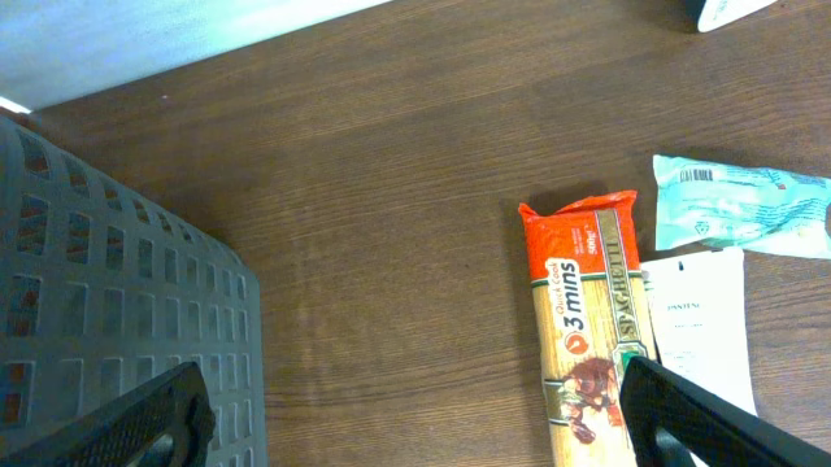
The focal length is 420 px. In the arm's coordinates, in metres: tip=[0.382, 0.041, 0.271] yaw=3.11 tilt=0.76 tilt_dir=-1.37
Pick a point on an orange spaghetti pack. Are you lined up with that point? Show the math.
Orange spaghetti pack: pixel (587, 280)
Spot straight below the gripper: (486, 363)
Gap right in the image ≈ 0.081 m
Gap up in the image ≈ 0.062 m
Image right, in the arm's axes = (cos(yaw), sin(yaw)) = (cos(3.11), sin(3.11)) = (-1.000, 0.032)
Image up, in the arm's axes = (-sin(yaw), cos(yaw)) = (-0.032, -1.000)
Move = gap right * image right + gap up * image up = 0.081 * (-1.000, 0.032) + 0.062 * (-0.032, -1.000) = (-0.083, -0.059) m
Goal = tip + move = (0.382, 0.041) + (-0.083, -0.059) = (0.299, -0.018) m
Distance to move = sqrt((-0.083)^2 + (-0.059)^2) = 0.102 m
Lined up (within 0.02 m)? 0.102 >= 0.02, so no
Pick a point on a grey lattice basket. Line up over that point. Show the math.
Grey lattice basket: pixel (131, 293)
Spot straight below the gripper: (486, 363)
Gap right in the image ≈ -0.182 m
Gap up in the image ≈ 0.037 m
Image right, in the arm's axes = (cos(yaw), sin(yaw)) = (cos(3.11), sin(3.11)) = (-1.000, 0.032)
Image up, in the arm's axes = (-sin(yaw), cos(yaw)) = (-0.032, -1.000)
Move = gap right * image right + gap up * image up = -0.182 * (-1.000, 0.032) + 0.037 * (-0.032, -1.000) = (0.181, -0.043) m
Goal = tip + move = (0.382, 0.041) + (0.181, -0.043) = (0.563, -0.002) m
Distance to move = sqrt(0.181^2 + (-0.043)^2) = 0.186 m
Lined up already (within 0.02 m)? 0.186 >= 0.02, so no
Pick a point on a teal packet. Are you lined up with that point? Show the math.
Teal packet: pixel (729, 205)
Spot straight below the gripper: (486, 363)
Gap right in the image ≈ 0.190 m
Gap up in the image ≈ 0.117 m
Image right, in the arm's axes = (cos(yaw), sin(yaw)) = (cos(3.11), sin(3.11)) = (-1.000, 0.032)
Image up, in the arm's axes = (-sin(yaw), cos(yaw)) = (-0.032, -1.000)
Move = gap right * image right + gap up * image up = 0.190 * (-1.000, 0.032) + 0.117 * (-0.032, -1.000) = (-0.194, -0.111) m
Goal = tip + move = (0.382, 0.041) + (-0.194, -0.111) = (0.188, -0.070) m
Distance to move = sqrt((-0.194)^2 + (-0.111)^2) = 0.224 m
Lined up (within 0.02 m)? 0.224 >= 0.02, so no
